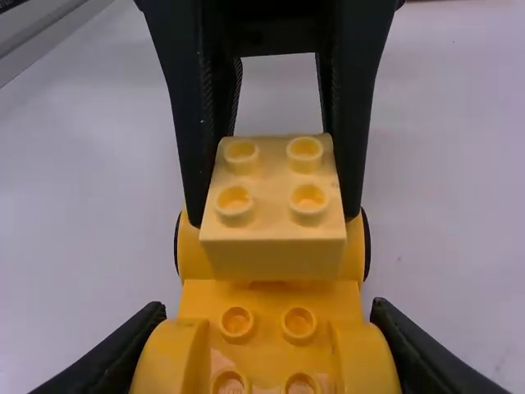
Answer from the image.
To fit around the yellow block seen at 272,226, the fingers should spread 1.3 inches.
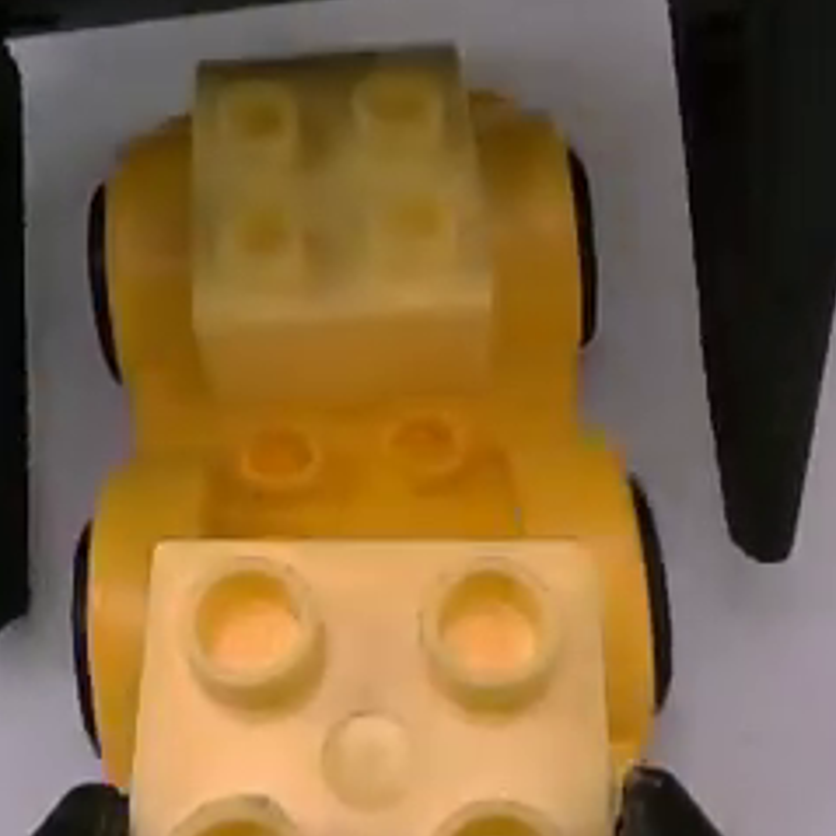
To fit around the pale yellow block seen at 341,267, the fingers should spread 1.1 inches.
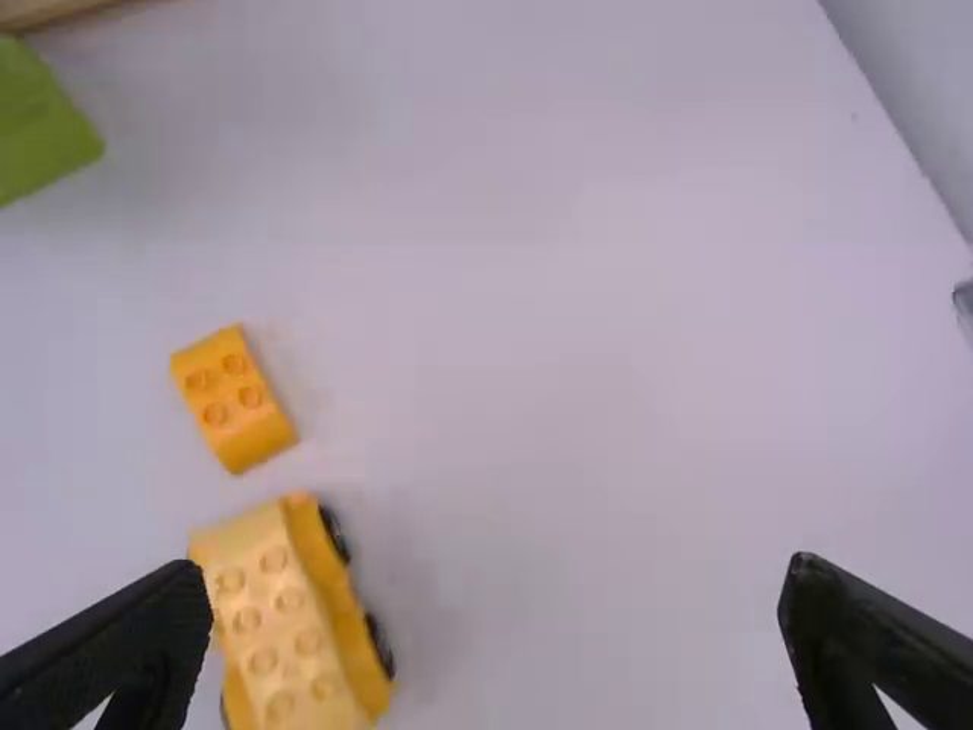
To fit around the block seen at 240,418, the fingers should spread 1.2 inches.
